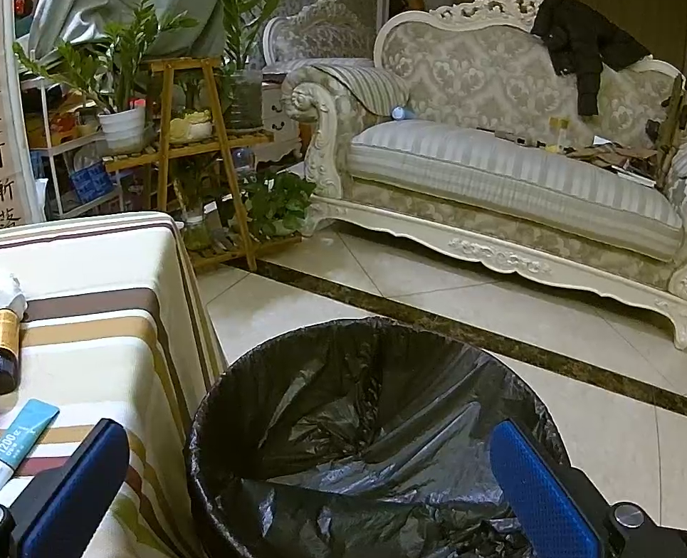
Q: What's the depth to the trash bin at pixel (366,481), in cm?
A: I'd estimate 34.0 cm.
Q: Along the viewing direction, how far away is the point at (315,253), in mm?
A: Somewhere near 1714 mm.
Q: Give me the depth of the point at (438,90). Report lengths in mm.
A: Looks like 1933 mm.
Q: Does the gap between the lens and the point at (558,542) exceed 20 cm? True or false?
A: False
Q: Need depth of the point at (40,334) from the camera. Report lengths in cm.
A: 25.5 cm or so.
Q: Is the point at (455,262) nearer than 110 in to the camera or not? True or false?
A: True
